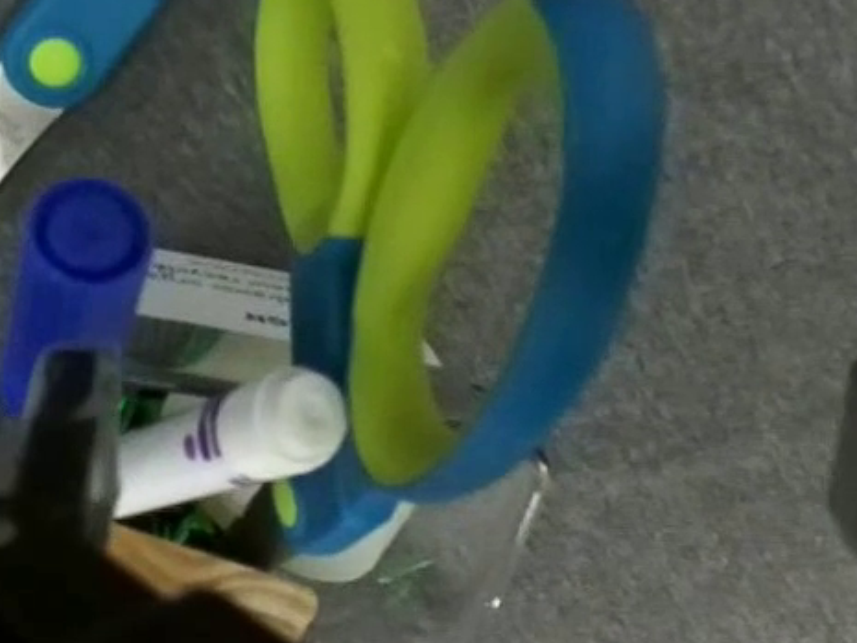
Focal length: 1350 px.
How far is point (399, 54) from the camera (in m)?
0.175
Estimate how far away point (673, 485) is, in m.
0.350
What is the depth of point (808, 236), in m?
0.319
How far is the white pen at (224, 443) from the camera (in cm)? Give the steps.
True size ≈ 1.5 cm
Edge pixels: (213, 398), (237, 491)
Size in the image = sqrt((237 - 213)^2 + (491 - 398)^2) = 96 px
Depth = focal length * true size / size in the image = 1350 * 1.5 / 96 = 21.1 cm
